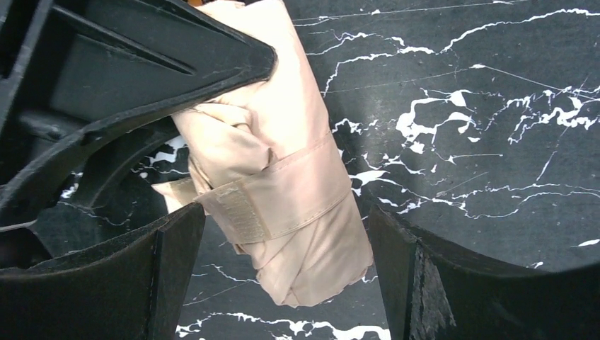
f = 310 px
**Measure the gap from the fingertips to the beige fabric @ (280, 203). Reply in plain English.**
The separation between the fingertips and the beige fabric @ (280, 203) measures 1.4 centimetres.

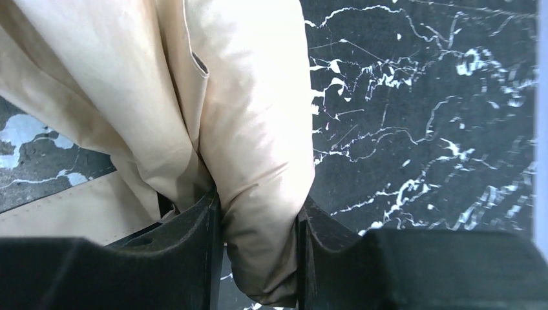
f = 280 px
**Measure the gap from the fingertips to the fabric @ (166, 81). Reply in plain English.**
The separation between the fingertips and the fabric @ (166, 81) measures 7.5 centimetres.

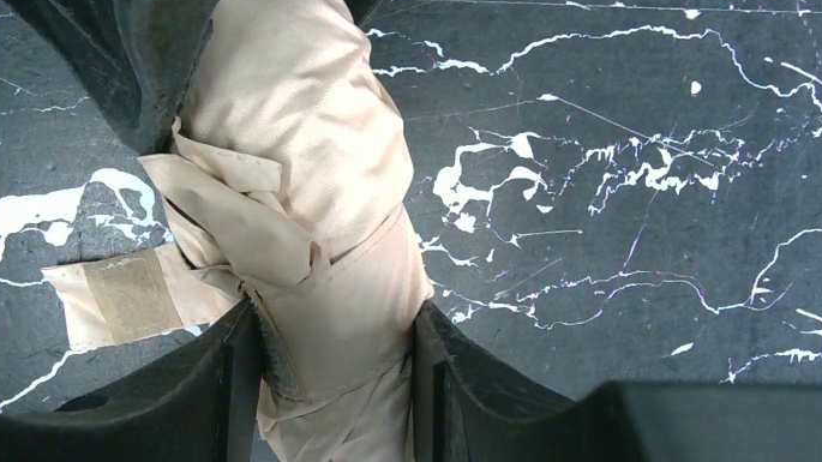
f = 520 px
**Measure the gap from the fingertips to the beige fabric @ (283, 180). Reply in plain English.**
The separation between the fingertips and the beige fabric @ (283, 180) measures 4.9 centimetres.

